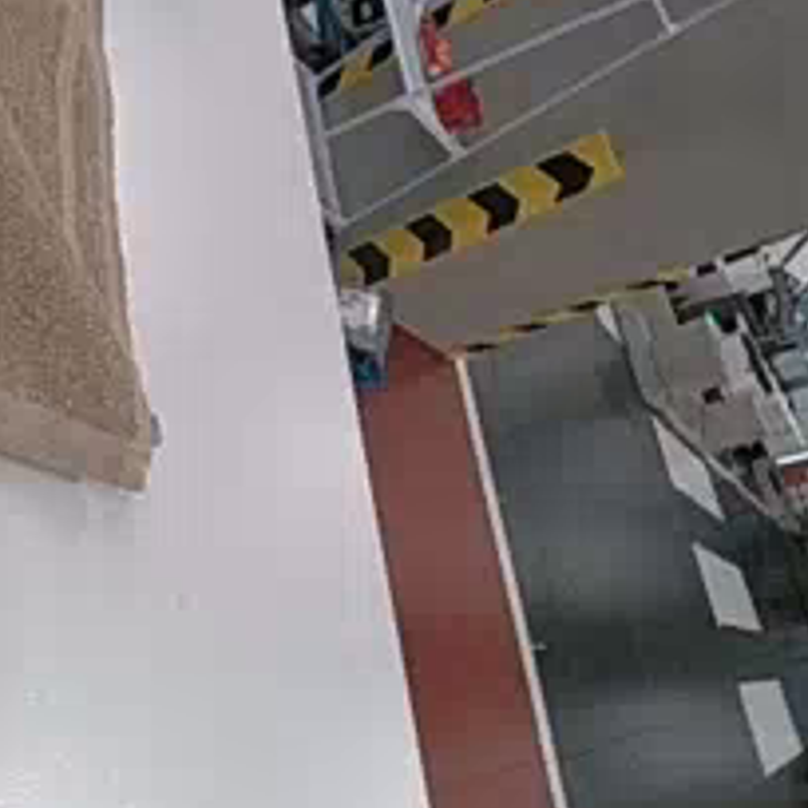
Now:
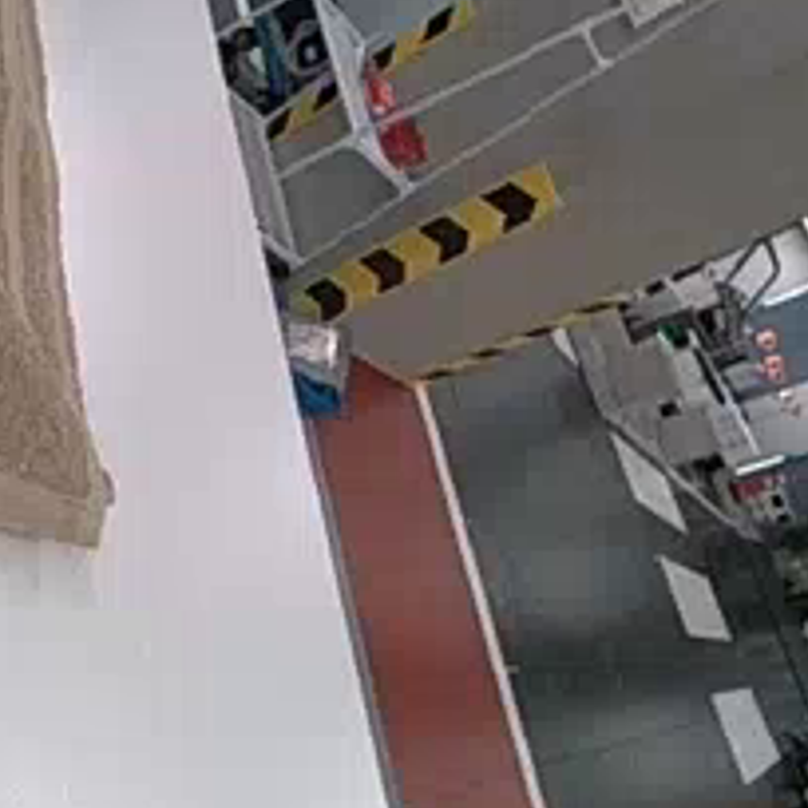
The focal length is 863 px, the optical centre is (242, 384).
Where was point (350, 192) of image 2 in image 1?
[400, 154]
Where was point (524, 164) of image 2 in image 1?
[583, 132]
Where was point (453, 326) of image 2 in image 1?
[498, 298]
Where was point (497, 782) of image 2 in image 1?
[516, 756]
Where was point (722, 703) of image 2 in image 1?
[749, 694]
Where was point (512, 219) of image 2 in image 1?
[567, 189]
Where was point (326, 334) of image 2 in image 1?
[368, 299]
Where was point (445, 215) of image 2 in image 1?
[496, 183]
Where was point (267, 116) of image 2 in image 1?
[319, 74]
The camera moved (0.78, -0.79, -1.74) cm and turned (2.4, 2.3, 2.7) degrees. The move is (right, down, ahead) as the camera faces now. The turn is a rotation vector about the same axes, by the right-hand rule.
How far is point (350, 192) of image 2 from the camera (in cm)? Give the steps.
In image 1: (400, 154)
Lens distortion: small
Without the rotation = (400, 154) rotated by (-2.4, -2.3, -2.7) degrees = (353, 187)
Disparity in y = 187 - 192 = -5 px, too small to triangulate
Depth: about 246.0 cm
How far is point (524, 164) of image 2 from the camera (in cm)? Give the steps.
In image 1: (583, 132)
Lens distortion: small
Without the rotation = (583, 132) rotated by (-2.4, -2.3, -2.7) degrees = (529, 160)
Disparity in x = 529 - 524 = 5 px, too small to triangulate
Depth: about 216.7 cm
